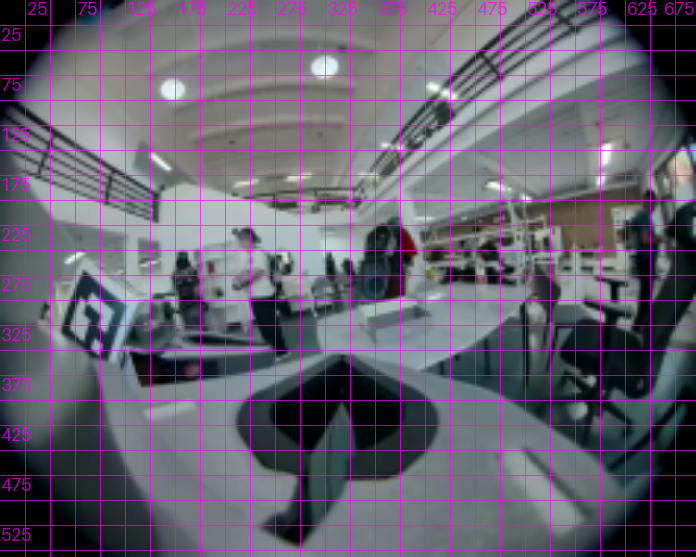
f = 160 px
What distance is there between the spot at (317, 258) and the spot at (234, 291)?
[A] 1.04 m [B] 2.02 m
[B] 2.02 m
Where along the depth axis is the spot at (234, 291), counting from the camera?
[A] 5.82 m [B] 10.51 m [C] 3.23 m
[C] 3.23 m
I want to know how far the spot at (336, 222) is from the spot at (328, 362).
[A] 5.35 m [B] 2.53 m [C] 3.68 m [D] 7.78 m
[A] 5.35 m
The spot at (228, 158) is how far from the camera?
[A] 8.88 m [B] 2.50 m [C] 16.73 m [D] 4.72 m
[D] 4.72 m
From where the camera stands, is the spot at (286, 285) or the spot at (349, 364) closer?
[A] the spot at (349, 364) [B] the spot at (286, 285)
[A] the spot at (349, 364)
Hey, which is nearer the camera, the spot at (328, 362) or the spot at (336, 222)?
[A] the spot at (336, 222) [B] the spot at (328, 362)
[B] the spot at (328, 362)
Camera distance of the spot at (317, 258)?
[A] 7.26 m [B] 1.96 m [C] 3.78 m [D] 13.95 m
[C] 3.78 m
